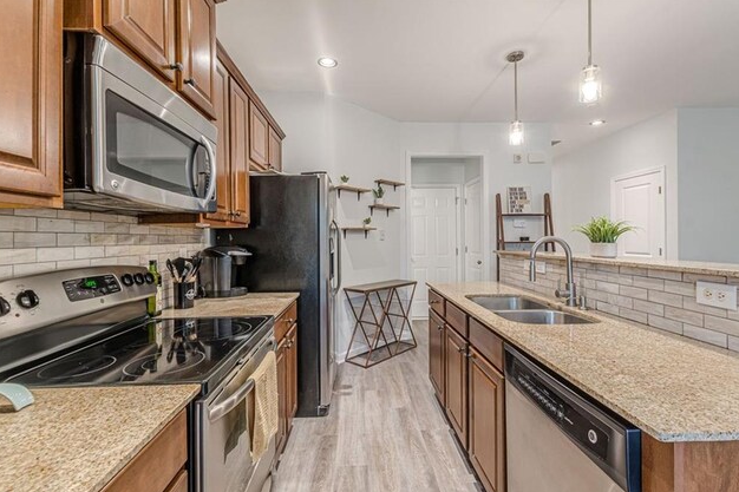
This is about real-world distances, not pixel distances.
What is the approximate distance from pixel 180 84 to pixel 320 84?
7.49 feet

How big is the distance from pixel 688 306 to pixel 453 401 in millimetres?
1301

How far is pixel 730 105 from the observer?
4.03 meters

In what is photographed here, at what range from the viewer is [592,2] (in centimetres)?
225

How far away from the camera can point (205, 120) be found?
5.31 ft

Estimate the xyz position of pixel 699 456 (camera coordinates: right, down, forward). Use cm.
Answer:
(65, 42, 71)

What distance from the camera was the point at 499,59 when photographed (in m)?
2.96

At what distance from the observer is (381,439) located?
2.30 metres

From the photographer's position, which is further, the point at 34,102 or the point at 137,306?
the point at 137,306

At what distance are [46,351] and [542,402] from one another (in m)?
1.56

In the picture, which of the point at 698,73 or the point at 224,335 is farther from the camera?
the point at 698,73

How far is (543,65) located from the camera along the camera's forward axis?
3083 millimetres

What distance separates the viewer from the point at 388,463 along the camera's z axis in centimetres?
206

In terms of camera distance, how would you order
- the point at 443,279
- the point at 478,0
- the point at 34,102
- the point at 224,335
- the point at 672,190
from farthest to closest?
1. the point at 443,279
2. the point at 672,190
3. the point at 478,0
4. the point at 224,335
5. the point at 34,102

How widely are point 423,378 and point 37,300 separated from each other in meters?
2.85

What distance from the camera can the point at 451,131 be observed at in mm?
4668

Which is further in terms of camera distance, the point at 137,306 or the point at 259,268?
the point at 259,268

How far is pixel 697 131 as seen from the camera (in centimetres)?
408

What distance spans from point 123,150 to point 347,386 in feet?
8.56

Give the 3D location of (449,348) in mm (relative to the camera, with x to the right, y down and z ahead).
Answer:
(502, 648, 2279)

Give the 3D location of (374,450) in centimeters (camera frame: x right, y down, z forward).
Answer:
(3, 123, 219)

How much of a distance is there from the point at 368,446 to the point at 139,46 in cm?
227

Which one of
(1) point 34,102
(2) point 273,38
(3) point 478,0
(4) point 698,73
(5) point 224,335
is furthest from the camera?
(4) point 698,73
